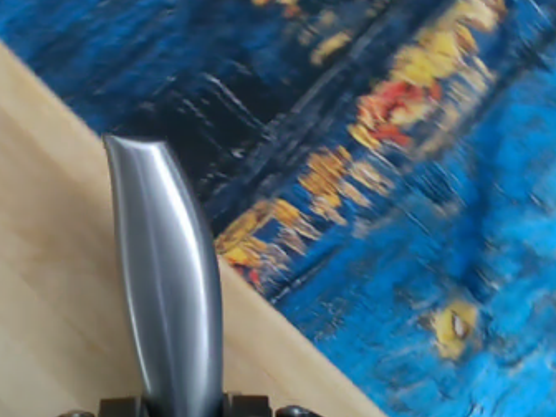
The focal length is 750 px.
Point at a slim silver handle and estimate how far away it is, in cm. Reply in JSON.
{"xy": [169, 267], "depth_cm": 16.4}
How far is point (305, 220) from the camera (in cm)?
30.5
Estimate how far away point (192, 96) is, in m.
0.305
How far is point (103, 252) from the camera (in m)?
0.293
